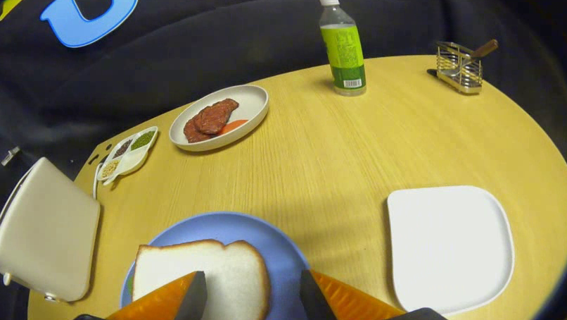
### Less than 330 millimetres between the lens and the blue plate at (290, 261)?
Yep.

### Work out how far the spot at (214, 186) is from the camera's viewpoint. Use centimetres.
Roughly 30.3 centimetres from the viewpoint.

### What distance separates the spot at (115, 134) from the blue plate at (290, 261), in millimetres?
Close to 759 millimetres.

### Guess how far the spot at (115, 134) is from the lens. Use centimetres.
Looks like 62.9 centimetres.

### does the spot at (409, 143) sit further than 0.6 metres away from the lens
Nope.

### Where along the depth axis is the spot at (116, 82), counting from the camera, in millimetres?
Approximately 501 millimetres.

